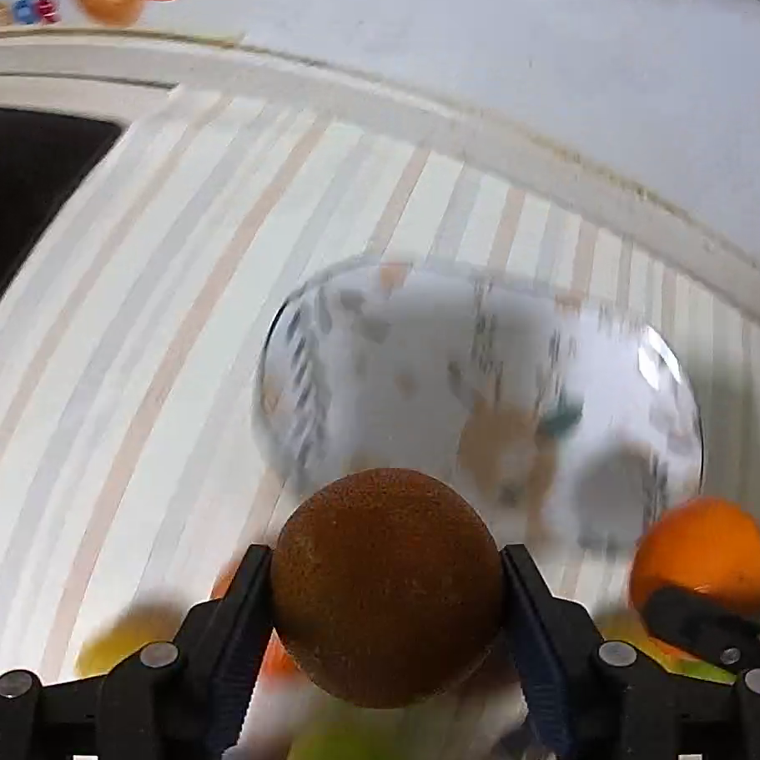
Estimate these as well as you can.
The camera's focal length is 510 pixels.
- Teleop here, how wide is the dark brown fruit so I can set the jaws?
- The dark brown fruit is approximately 2.0 inches in width.
- From the camera's point of view, is the bright orange at (707, 545) or the dark brown fruit farther away?
- Of the dark brown fruit and the bright orange at (707, 545), the one farther from the camera is the bright orange.
